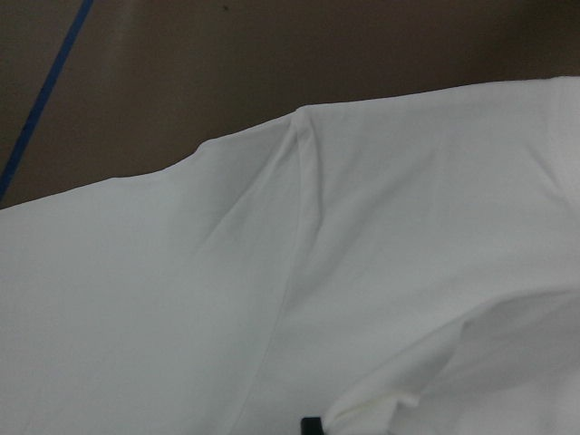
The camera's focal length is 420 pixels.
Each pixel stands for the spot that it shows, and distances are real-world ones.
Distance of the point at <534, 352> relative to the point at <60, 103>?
Somewhere around 35.9 cm.
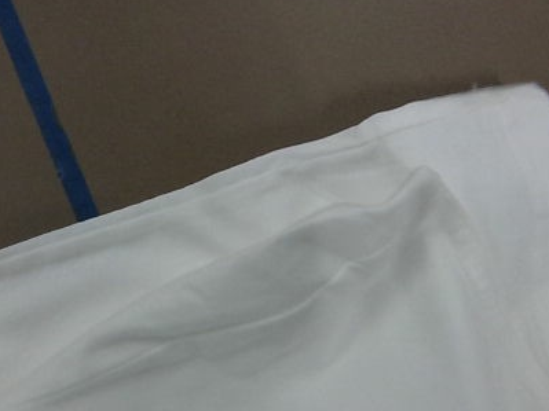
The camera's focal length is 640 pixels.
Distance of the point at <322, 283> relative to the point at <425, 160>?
Somewhere around 6.4 cm.
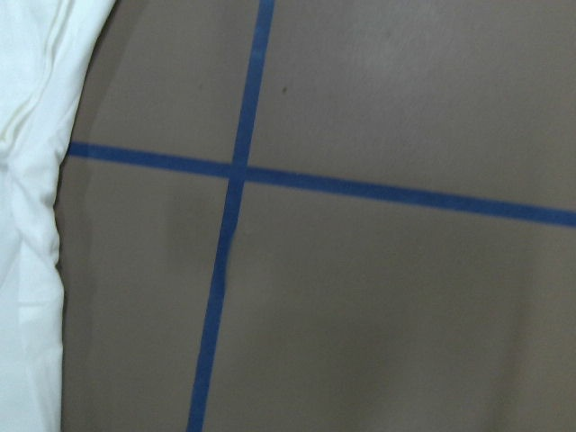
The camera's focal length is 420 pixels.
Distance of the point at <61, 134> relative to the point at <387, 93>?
Somewhere around 21.2 cm.
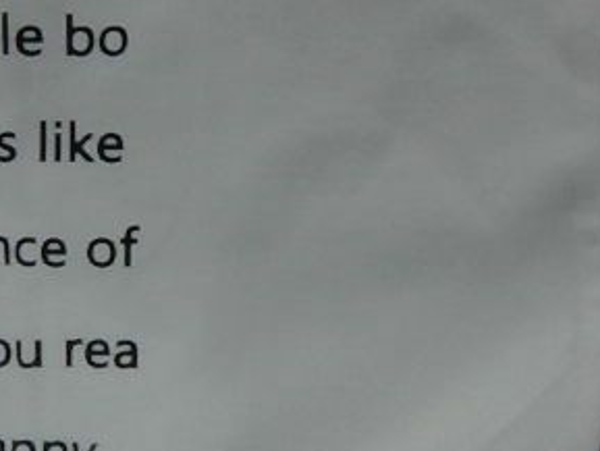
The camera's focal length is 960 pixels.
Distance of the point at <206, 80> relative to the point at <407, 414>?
Somewhere around 8.0 cm.
